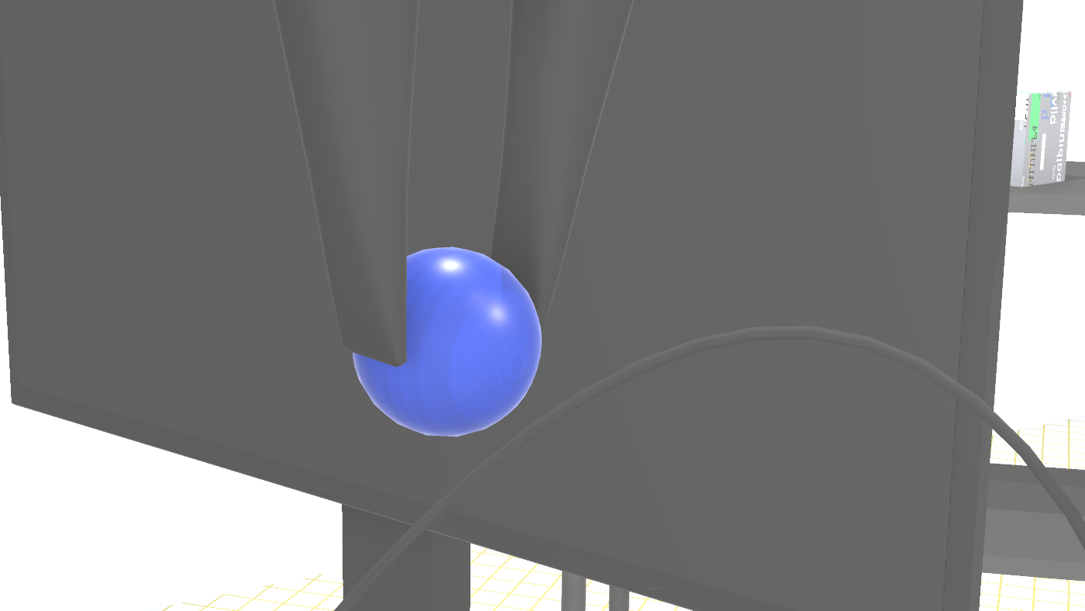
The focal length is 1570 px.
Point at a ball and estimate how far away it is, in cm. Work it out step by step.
Pixel: (458, 346)
Edges: (408, 428), (500, 264)
Size in the image = sqrt((500 - 408)^2 + (428 - 264)^2) = 188 px
True size: about 3.8 cm
Depth = focal length * true size / size in the image = 1570 * 3.8 / 188 = 31.7 cm
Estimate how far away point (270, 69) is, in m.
0.679
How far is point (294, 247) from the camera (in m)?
0.686
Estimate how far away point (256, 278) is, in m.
0.705
